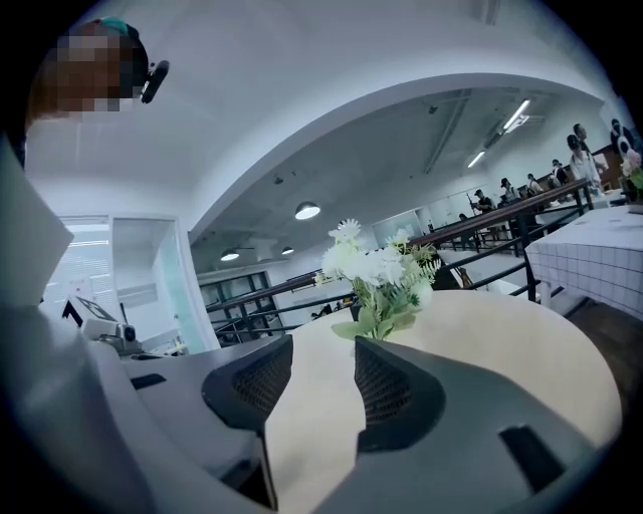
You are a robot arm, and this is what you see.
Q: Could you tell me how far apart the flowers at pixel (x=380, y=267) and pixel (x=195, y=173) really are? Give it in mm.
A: 2703 millimetres
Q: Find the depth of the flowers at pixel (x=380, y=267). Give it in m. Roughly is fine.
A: 0.19 metres
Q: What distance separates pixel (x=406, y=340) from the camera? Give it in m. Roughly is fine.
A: 0.36 metres
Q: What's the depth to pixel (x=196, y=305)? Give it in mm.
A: 1569 millimetres
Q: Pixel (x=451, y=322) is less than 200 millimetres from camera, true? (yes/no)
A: No
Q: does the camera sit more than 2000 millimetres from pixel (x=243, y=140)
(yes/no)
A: No
